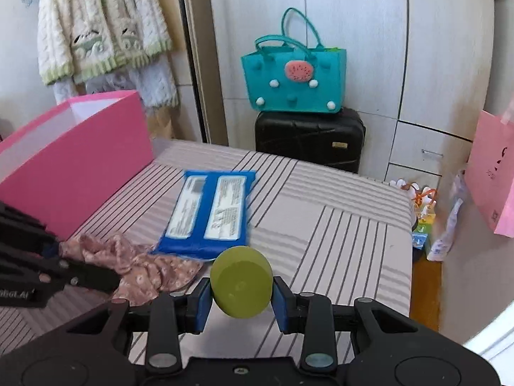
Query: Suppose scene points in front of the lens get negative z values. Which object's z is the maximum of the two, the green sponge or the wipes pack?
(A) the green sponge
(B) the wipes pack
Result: (A)
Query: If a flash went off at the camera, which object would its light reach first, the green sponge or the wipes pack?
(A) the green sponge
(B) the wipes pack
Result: (A)
